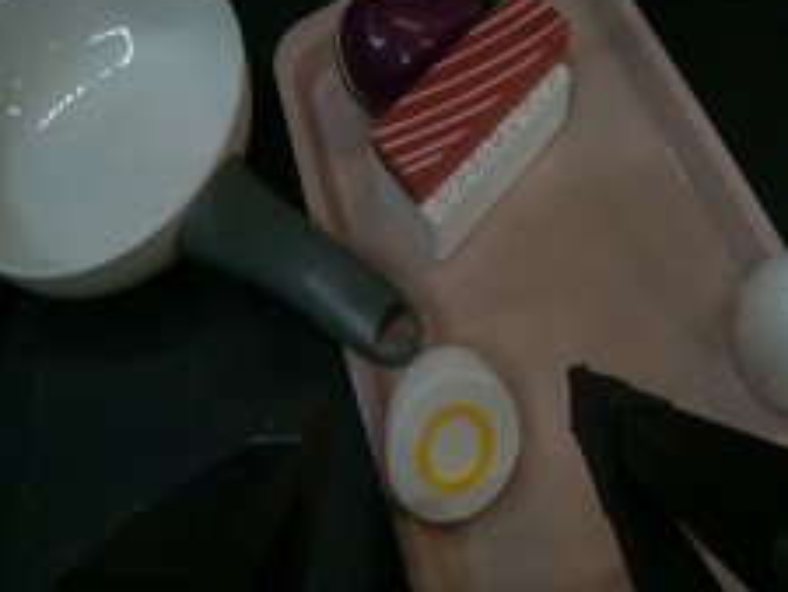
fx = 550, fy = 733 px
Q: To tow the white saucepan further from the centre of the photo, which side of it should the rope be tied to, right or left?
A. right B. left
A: B
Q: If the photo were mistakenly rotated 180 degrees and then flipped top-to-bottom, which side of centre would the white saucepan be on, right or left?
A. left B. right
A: B
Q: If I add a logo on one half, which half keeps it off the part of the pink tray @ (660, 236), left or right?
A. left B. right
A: A
